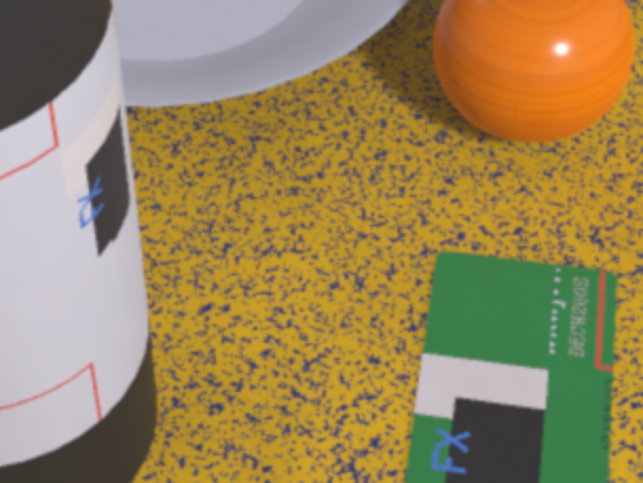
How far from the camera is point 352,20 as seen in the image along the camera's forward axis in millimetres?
565

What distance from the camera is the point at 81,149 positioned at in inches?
14.34

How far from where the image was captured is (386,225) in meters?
0.530

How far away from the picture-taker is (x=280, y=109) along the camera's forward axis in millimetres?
563

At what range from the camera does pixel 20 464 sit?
42.6 cm

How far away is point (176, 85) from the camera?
1.795 feet

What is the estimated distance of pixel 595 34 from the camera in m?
0.514

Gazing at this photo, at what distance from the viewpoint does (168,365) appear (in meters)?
0.494

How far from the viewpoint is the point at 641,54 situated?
581mm
